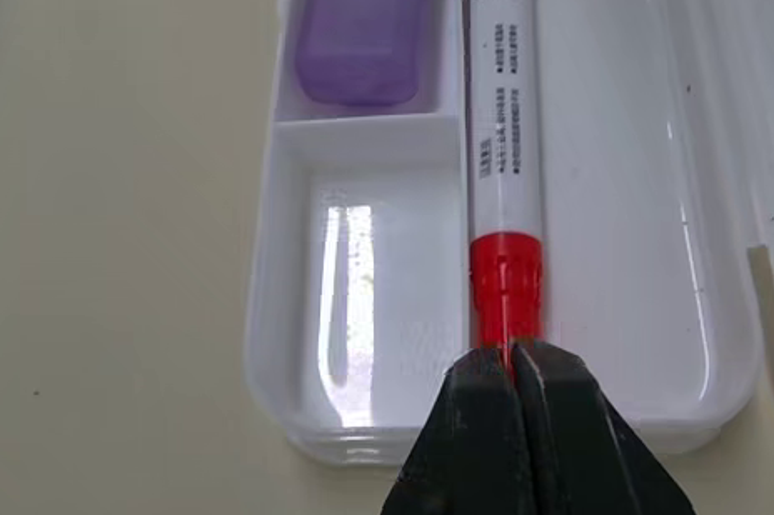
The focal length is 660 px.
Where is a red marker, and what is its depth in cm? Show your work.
Location: (507, 199)
Opposite edges: (472, 130), (535, 129)
Size in the image = √((535 − 472)² + (130 − 129)²) = 63 px
True size ≈ 1.3 cm
Distance = focal length × true size ÷ size in the image = 660 × 1.3 ÷ 63 = 13.6 cm
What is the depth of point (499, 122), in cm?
13.0
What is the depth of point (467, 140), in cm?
13.3
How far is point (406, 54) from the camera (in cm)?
13.5
